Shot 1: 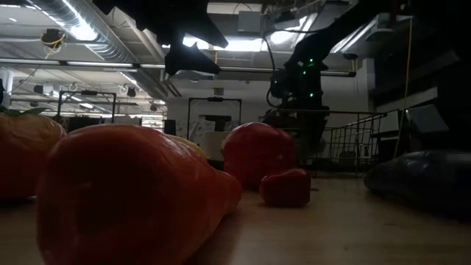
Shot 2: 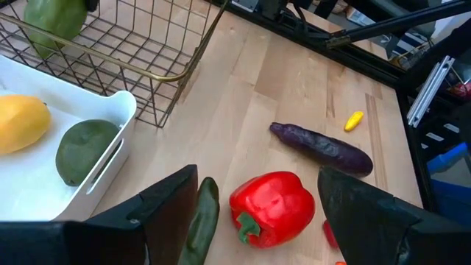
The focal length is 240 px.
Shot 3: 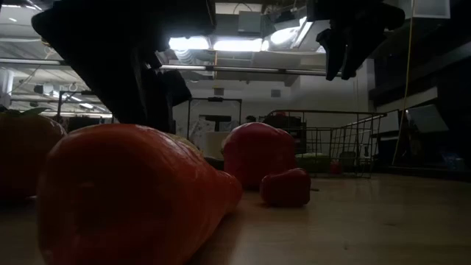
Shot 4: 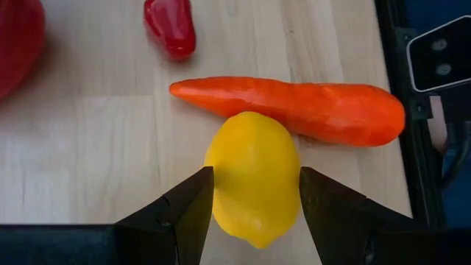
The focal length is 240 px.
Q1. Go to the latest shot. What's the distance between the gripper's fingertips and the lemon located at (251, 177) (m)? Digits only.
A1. 0.004

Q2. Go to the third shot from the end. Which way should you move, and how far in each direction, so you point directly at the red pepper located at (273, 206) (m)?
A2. right: 0.025 and down: 0.090

